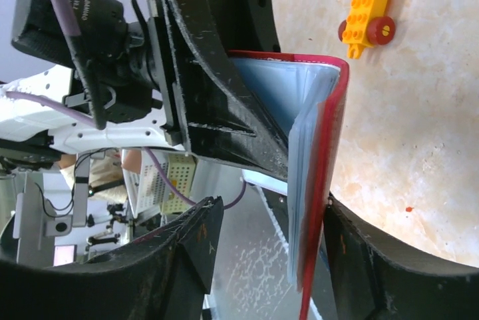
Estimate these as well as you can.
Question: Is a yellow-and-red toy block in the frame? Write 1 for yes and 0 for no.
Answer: 1

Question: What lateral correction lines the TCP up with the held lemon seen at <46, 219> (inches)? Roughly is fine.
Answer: held lemon not found

